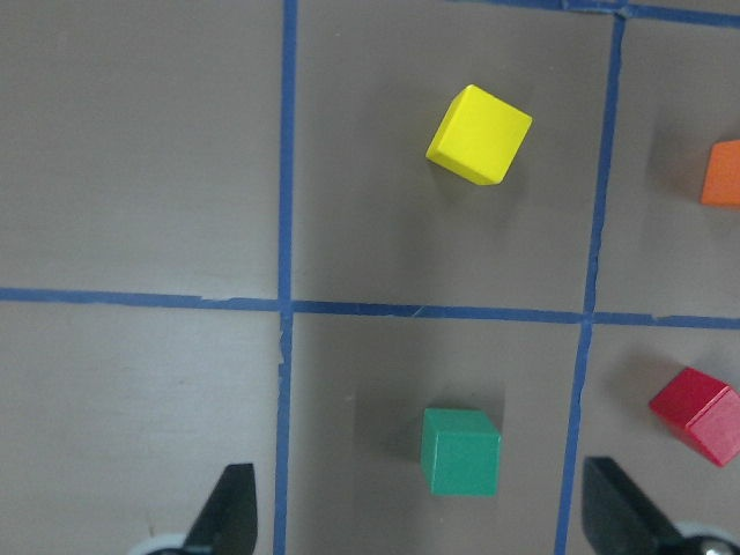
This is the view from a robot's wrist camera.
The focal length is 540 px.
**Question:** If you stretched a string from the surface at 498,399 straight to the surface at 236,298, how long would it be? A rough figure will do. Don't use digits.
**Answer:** Twenty-two centimetres.

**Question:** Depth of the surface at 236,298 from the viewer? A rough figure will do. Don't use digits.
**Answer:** Forty-one centimetres.

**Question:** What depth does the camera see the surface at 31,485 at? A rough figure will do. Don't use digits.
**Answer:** Forty-two centimetres.

